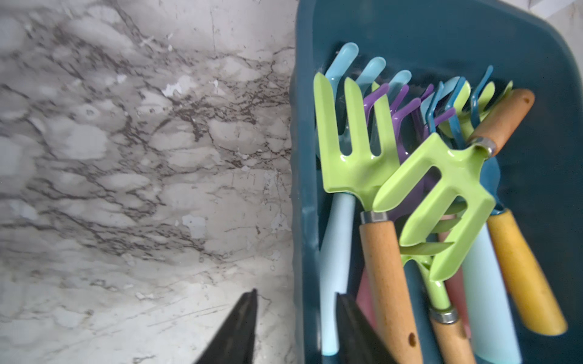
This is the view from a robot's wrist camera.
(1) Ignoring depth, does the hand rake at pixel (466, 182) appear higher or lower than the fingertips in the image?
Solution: higher
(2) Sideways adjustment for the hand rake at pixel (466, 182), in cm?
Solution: 11.5 centimeters right
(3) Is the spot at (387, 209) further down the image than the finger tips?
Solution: no
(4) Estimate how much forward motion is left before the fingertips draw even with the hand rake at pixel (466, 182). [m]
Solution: 0.060 meters
